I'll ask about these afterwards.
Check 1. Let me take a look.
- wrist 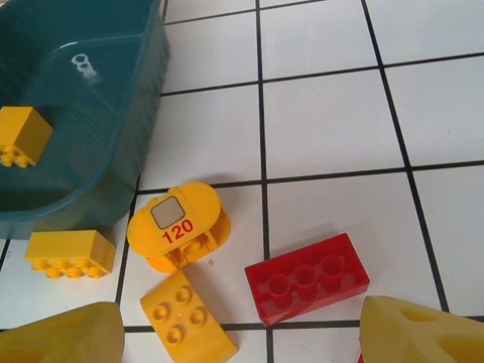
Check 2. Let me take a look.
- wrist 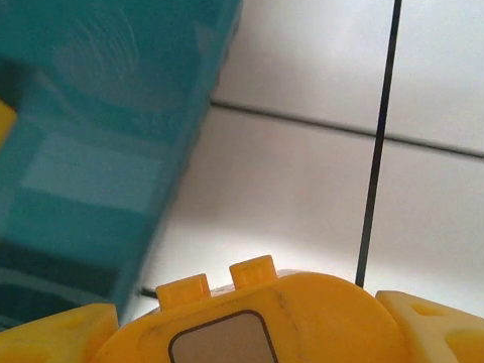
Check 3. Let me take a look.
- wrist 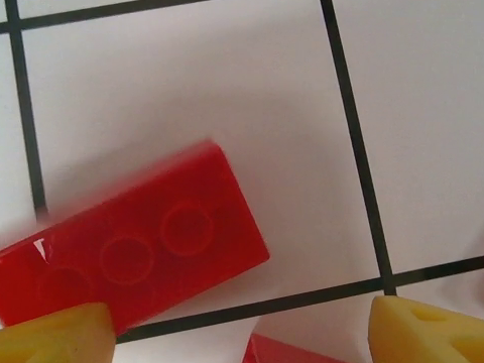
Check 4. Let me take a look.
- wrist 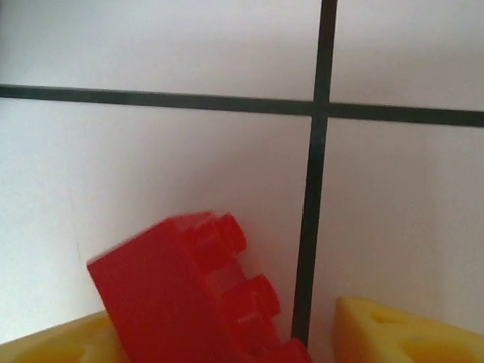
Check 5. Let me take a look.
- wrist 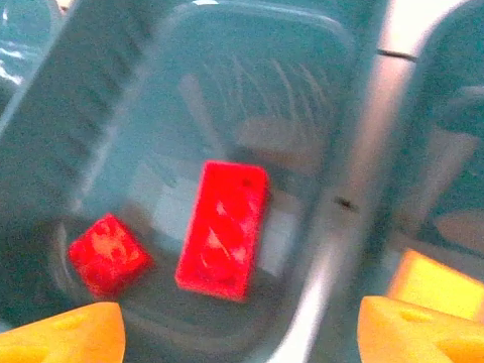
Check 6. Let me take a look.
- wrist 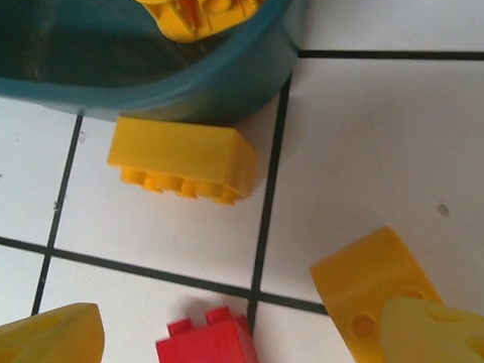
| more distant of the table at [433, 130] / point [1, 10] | point [1, 10] |
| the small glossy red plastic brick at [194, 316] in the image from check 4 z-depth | 0.068 m |
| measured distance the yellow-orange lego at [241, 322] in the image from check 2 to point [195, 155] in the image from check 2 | 0.136 m |
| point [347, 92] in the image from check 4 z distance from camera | 0.097 m |
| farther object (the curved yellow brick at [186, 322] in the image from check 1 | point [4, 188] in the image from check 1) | point [4, 188] in the image from check 1 |
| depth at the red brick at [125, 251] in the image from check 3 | 0.097 m |
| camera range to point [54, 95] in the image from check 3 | 0.121 m |
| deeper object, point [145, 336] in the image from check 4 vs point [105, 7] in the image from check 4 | point [105, 7] in the image from check 4 |
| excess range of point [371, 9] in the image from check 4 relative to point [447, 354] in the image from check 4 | 0.026 m |
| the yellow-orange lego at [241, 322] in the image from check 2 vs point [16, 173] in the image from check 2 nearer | the yellow-orange lego at [241, 322] in the image from check 2 |
